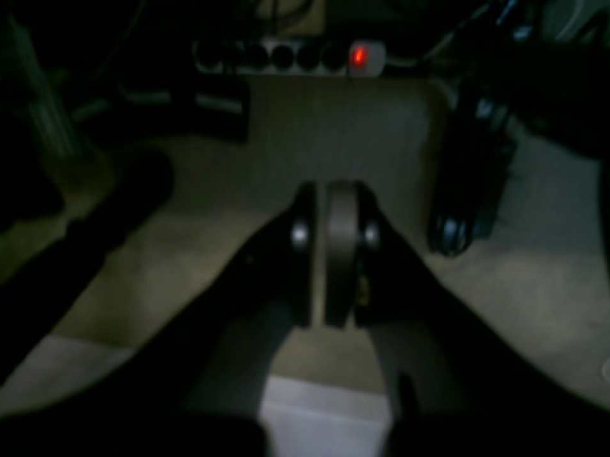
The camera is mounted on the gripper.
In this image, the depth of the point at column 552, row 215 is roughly 31.9 centimeters.
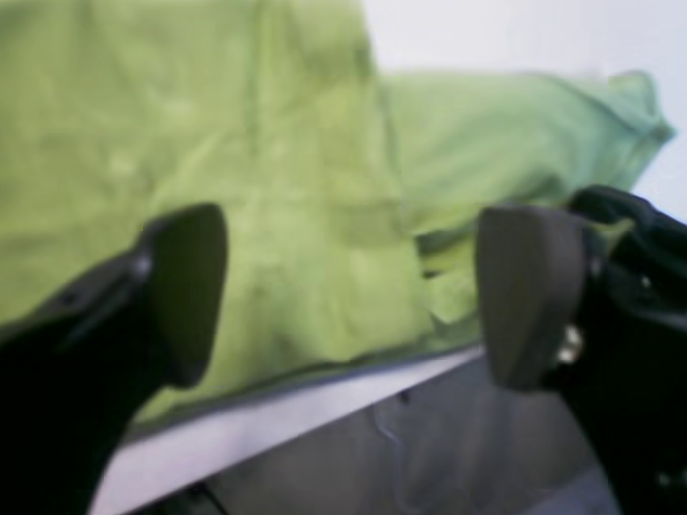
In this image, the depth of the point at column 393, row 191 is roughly 18.9 centimeters.
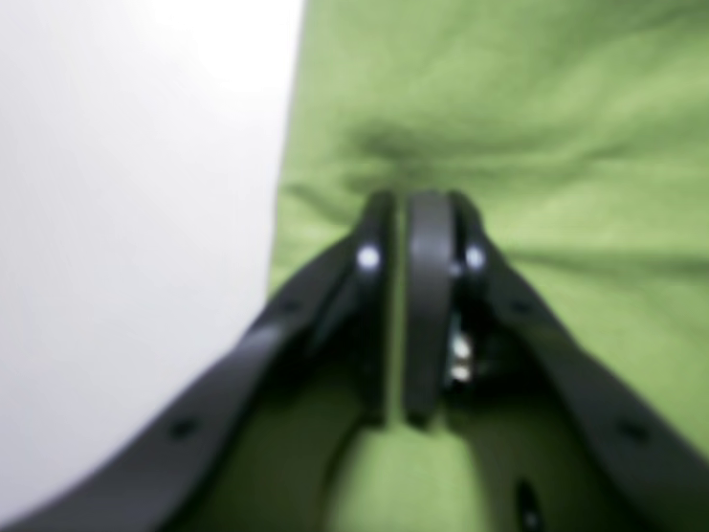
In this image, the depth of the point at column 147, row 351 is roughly 11.5 centimeters.
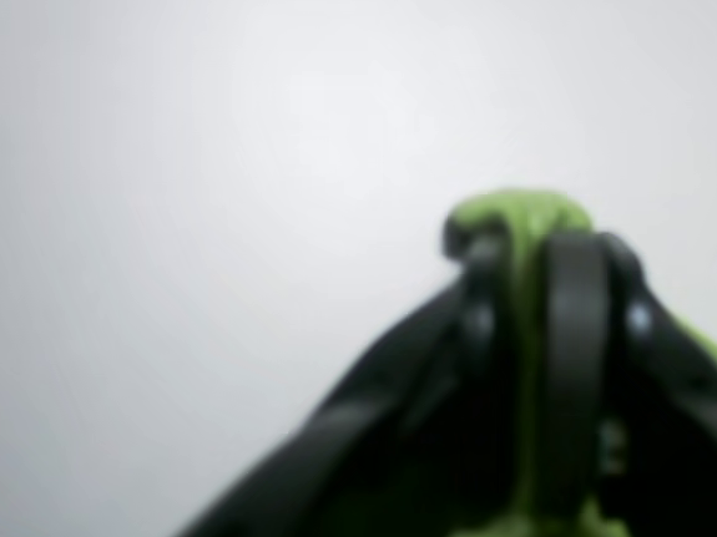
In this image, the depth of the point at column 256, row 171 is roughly 11.9 centimeters.
